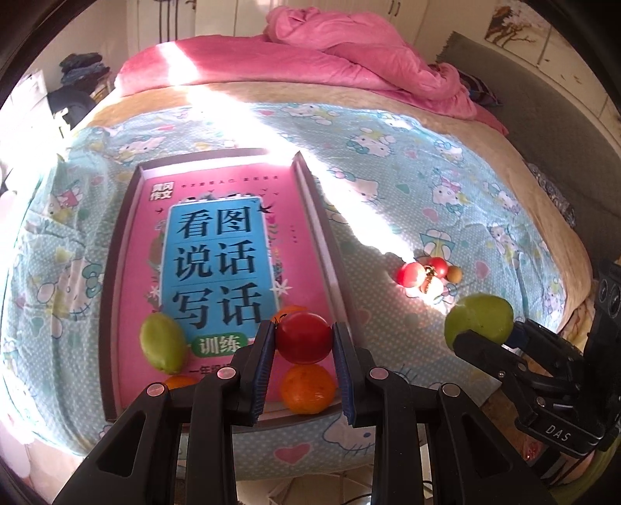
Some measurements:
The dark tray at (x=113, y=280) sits 18.0 centimetres from the camera.
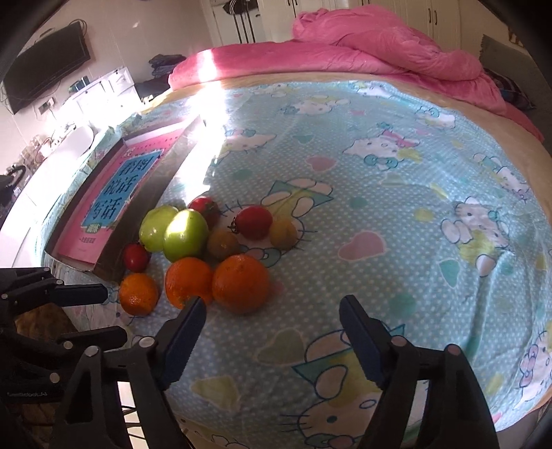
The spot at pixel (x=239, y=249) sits 18.0 centimetres from the camera.
